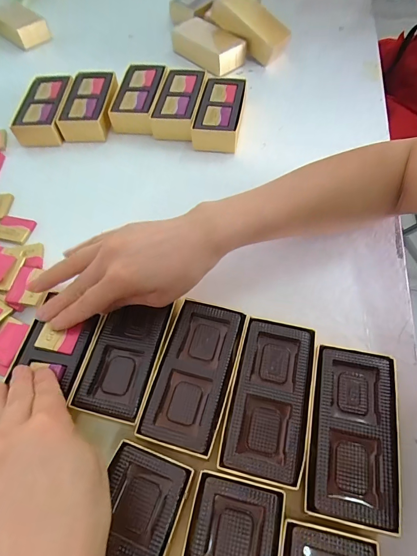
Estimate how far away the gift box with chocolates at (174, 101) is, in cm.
46.4
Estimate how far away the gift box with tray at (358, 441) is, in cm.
25.2
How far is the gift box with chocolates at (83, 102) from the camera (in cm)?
47.0
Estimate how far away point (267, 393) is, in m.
0.251
